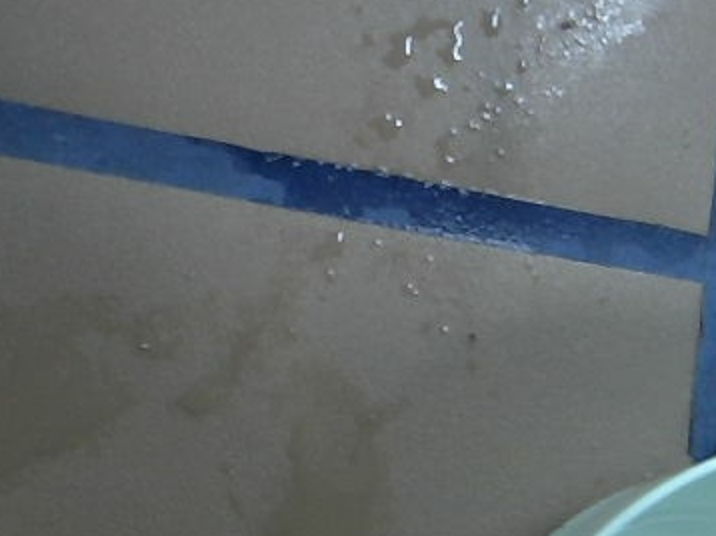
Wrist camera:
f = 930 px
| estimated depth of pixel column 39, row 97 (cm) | 17 |
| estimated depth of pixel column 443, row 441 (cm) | 17 |
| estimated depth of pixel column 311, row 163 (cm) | 18 |
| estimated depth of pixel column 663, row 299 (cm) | 18 |
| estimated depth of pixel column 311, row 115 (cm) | 18 |
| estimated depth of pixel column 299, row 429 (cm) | 17 |
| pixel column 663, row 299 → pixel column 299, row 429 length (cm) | 8 |
